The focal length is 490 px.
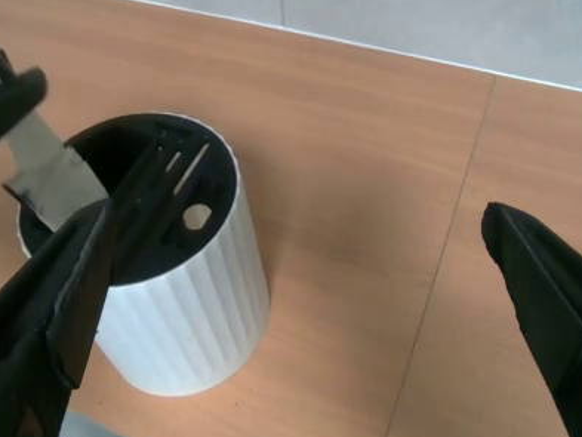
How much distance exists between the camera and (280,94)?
0.698 meters

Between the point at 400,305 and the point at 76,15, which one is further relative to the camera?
the point at 76,15

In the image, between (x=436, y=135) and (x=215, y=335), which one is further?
(x=436, y=135)

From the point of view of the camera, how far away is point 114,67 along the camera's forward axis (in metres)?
0.759

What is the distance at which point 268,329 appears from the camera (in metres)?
0.474

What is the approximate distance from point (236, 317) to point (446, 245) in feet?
0.871

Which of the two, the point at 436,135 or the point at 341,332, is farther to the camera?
the point at 436,135

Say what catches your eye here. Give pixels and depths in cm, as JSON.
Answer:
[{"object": "white holder", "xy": [185, 310], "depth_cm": 31.9}]

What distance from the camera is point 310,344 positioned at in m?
0.464

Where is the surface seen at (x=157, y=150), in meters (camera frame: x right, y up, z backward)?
(-0.098, 0.050, -0.348)

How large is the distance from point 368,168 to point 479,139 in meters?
0.154

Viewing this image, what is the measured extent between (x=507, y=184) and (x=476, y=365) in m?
0.237

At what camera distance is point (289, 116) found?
667 mm

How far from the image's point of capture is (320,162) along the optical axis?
0.612 m

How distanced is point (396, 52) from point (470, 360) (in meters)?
0.463

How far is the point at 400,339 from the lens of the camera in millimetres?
466

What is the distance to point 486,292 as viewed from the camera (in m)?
0.496

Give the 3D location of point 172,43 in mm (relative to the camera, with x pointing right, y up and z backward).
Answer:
(-197, 289, -792)
